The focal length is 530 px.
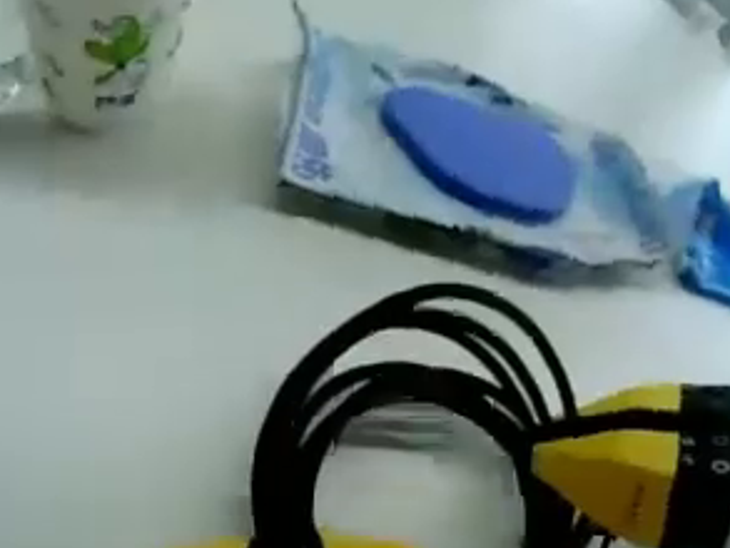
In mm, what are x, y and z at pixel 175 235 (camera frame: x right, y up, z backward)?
(-62, 13, -168)

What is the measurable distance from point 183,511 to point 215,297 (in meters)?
0.07

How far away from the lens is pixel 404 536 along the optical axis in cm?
14.1

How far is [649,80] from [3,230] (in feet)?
1.86

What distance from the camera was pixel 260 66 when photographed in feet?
0.78

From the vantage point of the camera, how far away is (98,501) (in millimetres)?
115

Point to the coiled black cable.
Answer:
(412,422)

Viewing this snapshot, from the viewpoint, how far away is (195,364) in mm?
147

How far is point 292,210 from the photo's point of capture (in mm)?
192

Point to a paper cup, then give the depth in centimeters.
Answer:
[103,1], 13.2 centimeters

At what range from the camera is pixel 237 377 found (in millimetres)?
150

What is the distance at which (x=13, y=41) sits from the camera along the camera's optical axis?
0.501 feet

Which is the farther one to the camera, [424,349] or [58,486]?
[424,349]

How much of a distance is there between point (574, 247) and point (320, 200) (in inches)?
4.59

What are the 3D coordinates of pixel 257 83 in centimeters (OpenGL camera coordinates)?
(-4.6, 8.8, -22.8)

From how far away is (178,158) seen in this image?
7.35 inches

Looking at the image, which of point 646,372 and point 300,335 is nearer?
point 300,335

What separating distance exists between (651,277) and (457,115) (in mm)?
138
